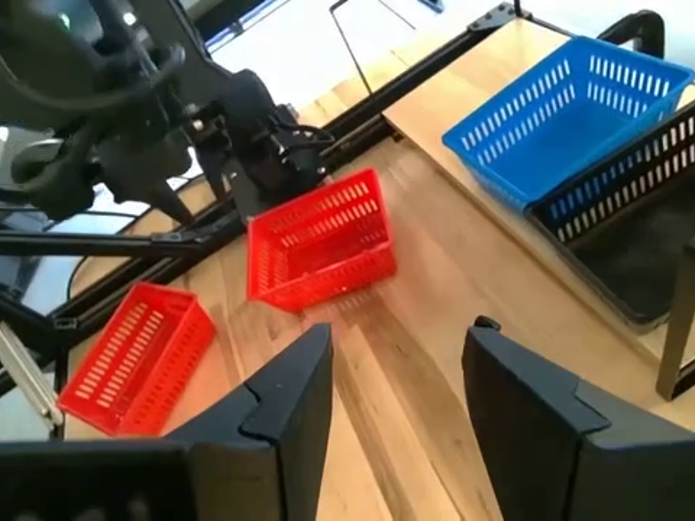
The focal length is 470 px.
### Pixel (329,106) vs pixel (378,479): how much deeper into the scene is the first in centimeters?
33.3

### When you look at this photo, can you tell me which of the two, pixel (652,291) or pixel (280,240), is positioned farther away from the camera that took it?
pixel (280,240)

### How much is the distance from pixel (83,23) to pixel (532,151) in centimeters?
35.2

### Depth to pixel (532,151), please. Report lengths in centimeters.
41.8

